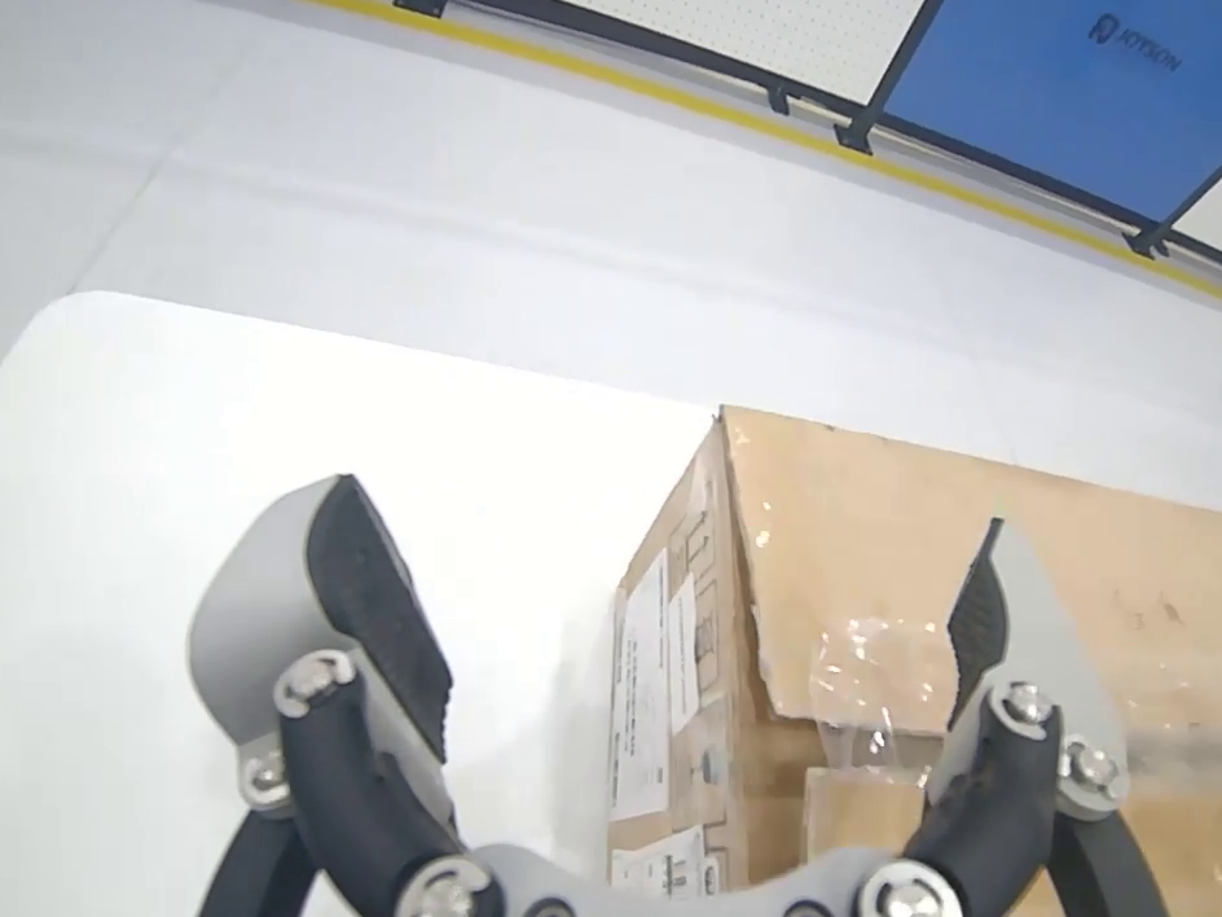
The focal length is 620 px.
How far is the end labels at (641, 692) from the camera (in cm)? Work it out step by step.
Physical size ≈ 10.0 cm
Edges: (640, 815), (643, 574)
Apparent size = √((643 - 640)² + (815 - 574)²) = 241 px
Depth = focal length × physical size / apparent size = 620 × 10.0 / 241 = 25.7 cm
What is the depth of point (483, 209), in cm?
140.6
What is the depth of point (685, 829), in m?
0.190
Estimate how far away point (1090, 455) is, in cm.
166.3
